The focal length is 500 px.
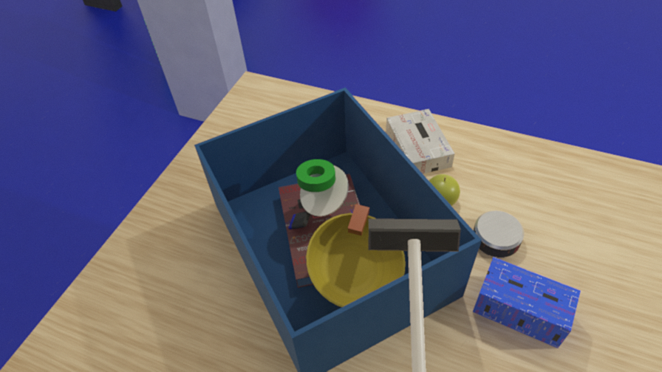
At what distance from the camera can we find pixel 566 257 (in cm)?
88.3

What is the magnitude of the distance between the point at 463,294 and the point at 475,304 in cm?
3.7

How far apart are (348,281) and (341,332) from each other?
0.145 meters

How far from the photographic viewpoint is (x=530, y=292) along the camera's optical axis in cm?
77.3

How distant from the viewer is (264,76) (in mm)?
1258

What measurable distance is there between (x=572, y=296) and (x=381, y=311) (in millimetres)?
301

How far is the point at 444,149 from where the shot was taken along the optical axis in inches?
39.73

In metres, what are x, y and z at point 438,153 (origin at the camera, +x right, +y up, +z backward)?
(0.216, 0.066, -1.003)

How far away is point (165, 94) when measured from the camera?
2.640 m

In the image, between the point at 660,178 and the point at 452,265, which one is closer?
the point at 452,265

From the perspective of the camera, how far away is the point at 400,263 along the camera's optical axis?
814 millimetres

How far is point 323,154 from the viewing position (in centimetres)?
104.0

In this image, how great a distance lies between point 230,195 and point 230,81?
1.365 m

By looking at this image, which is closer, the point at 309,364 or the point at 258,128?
the point at 309,364

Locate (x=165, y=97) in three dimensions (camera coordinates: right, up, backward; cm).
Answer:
(-86.6, 46.7, -262.3)

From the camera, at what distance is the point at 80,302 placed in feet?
2.852

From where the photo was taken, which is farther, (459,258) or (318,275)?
(318,275)
